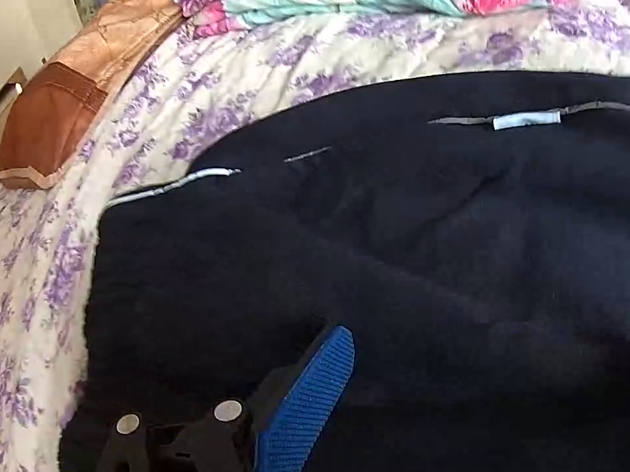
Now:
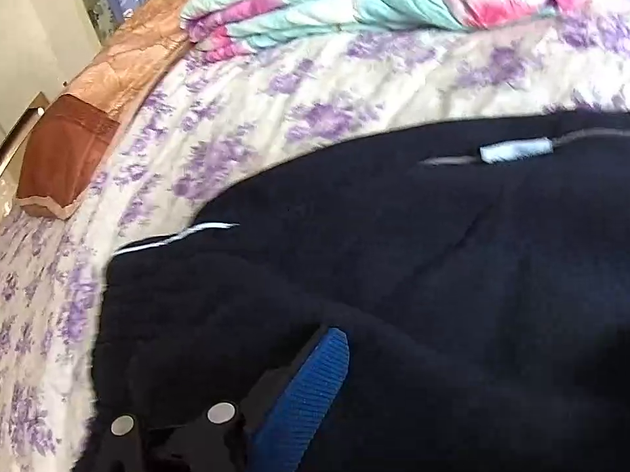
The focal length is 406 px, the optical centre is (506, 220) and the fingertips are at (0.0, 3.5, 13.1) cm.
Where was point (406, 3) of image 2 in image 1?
out of view
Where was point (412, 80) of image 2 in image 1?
[414, 58]
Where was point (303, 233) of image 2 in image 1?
[309, 183]
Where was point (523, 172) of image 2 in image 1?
[531, 131]
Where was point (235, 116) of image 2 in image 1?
[234, 85]
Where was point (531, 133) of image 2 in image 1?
[540, 101]
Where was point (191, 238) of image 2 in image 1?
[190, 185]
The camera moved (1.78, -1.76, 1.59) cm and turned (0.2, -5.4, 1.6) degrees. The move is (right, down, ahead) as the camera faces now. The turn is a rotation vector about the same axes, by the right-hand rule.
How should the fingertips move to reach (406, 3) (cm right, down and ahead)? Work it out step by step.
In image 1: out of view, so can't triangulate
Depth: about 25.5 cm
Right of the camera: about -7.2 cm
Down from the camera: about -15.6 cm
Offset = (right, down, depth) - fingertips = (-7.2, -15.6, 25.5) - (0.0, 3.5, 13.1) = (-7.2, -19.1, 12.4) cm
If I closed now, would that point be between the fingertips? no
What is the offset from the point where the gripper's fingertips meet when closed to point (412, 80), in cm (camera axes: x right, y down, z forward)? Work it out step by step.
In image 1: (414, 58)
Lens distortion: noticeable, but triangulation still works here
With the camera's turn undone = (414, 58) rotated by (-0.2, 5.4, -1.6) degrees = (449, 64)
Disparity in x = 449 - 412 = 37 px
Pixels from centre = 449 - 506 = -57 px
Depth = (focal length * move right - pixels from centre * move ahead) / disparity = (406 * 1.78 - (-57) * 1.59) / 37 = (722.68 - (-90.63)) / 37 = 813.31 / 37 = 22.0 cm
Right of the camera: about -5.4 cm
Down from the camera: about -8.1 cm
Offset = (right, down, depth) - fingertips = (-5.4, -8.1, 22.0) - (0.0, 3.5, 13.1) = (-5.4, -11.6, 8.9) cm
If I closed now, would that point be between the fingertips? no
